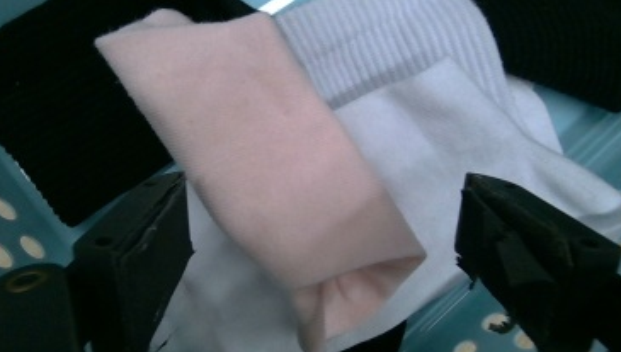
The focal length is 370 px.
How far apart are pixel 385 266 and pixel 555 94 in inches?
5.04

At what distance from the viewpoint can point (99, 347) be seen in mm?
66

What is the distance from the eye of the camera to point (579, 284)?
0.211 ft

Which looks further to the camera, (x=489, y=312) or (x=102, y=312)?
(x=489, y=312)

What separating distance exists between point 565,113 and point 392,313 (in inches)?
4.96

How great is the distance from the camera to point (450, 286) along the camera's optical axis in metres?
0.142

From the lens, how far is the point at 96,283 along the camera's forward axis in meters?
0.062

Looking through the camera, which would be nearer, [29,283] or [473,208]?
[29,283]

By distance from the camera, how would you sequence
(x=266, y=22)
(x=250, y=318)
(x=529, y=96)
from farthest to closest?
(x=529, y=96)
(x=250, y=318)
(x=266, y=22)

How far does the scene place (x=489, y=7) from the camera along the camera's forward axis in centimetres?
14.5

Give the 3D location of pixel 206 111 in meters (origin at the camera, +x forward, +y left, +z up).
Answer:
(0.102, 0.029, 0.018)

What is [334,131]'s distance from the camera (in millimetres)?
108

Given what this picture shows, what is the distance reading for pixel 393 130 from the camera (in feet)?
0.432

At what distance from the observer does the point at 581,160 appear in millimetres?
176

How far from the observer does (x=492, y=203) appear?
0.271ft

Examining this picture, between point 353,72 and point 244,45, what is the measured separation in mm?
52

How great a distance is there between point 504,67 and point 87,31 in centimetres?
16.2

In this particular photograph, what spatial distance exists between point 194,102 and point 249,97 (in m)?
0.015

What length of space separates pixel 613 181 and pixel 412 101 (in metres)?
0.107

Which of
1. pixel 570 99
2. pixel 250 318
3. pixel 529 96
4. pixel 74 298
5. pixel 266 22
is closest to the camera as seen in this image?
pixel 74 298

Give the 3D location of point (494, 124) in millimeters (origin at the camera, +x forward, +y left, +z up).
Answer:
(131, -64, 18)

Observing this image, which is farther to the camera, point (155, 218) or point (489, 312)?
point (489, 312)

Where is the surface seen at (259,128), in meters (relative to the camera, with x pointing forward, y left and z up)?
(0.104, 0.015, 0.014)
